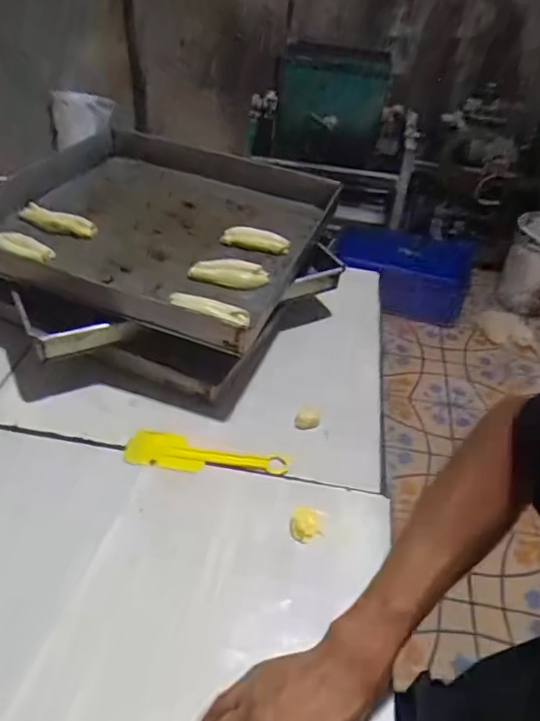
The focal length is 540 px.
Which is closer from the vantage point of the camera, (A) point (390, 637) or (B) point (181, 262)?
(A) point (390, 637)

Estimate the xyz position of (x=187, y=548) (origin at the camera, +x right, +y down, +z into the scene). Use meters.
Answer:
(-0.082, 0.188, 0.539)

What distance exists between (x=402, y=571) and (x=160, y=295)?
460 mm

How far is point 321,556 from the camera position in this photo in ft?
1.852

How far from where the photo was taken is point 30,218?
803 millimetres

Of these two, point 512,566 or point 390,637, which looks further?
point 512,566

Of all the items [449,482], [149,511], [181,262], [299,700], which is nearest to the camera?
[299,700]

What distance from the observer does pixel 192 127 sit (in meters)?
0.901

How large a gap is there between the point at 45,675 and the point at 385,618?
31.6 cm

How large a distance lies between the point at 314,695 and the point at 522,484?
22.5 centimetres

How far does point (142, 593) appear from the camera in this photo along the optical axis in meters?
0.518

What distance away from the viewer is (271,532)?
0.569 meters

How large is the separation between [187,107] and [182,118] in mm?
44

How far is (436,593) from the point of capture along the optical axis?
41.4 centimetres

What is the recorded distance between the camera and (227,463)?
64.4cm

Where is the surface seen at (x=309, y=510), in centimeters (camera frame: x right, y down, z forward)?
(4.4, 16.5, 59.4)

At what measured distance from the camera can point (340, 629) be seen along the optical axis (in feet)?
1.364

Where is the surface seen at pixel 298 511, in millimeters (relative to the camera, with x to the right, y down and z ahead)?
(31, 165, 590)

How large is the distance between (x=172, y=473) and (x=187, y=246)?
367mm

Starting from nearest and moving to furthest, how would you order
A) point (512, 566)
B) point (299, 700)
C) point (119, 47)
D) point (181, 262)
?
point (299, 700) < point (512, 566) < point (181, 262) < point (119, 47)

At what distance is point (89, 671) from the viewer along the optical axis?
494 millimetres

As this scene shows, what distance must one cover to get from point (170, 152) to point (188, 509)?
2.376 ft
